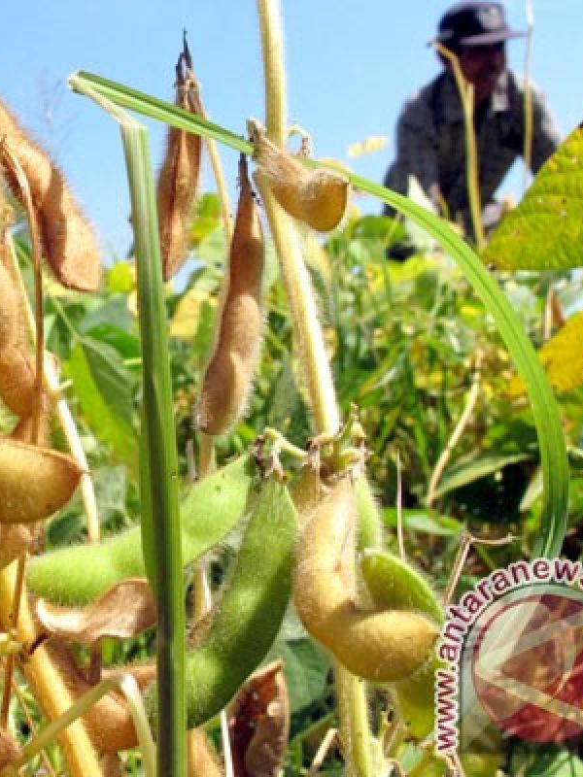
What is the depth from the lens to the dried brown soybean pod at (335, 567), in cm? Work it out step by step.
Edge pixels: (311, 507), (410, 677)
Physical size parallel to the image plane ≈ 2.9 cm
Size in pixels = √((410 - 311)² + (677 - 507)²) = 197 px
Focal length ≈ 1530 px
Distance from the camera = focal length × physical size / size in pixels = 1530 × 2.9 / 197 = 22.5 cm
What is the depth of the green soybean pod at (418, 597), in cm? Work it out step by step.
Edge pixels: (378, 550), (425, 737)
Physical size parallel to the image plane ≈ 3.0 cm
Size in pixels = √((425 - 378)² + (737 - 550)²) = 193 px
Distance from the camera = focal length × physical size / size in pixels = 1530 × 3.0 / 193 = 23.8 cm
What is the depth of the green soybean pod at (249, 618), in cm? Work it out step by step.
Edge pixels: (293, 501), (188, 726)
Physical size parallel to the image plane ≈ 3.8 cm
Size in pixels = √((293 - 188)² + (726 - 501)²) = 248 px
Distance from the camera = focal length × physical size / size in pixels = 1530 × 3.8 / 248 = 23.4 cm
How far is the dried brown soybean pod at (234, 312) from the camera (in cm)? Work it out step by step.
Edge pixels: (248, 160), (202, 433)
Physical size parallel to the image plane ≈ 4.9 cm
Size in pixels = √((248 - 202)² + (433 - 160)²) = 277 px
Distance from the camera = focal length × physical size / size in pixels = 1530 × 4.9 / 277 = 27.1 cm
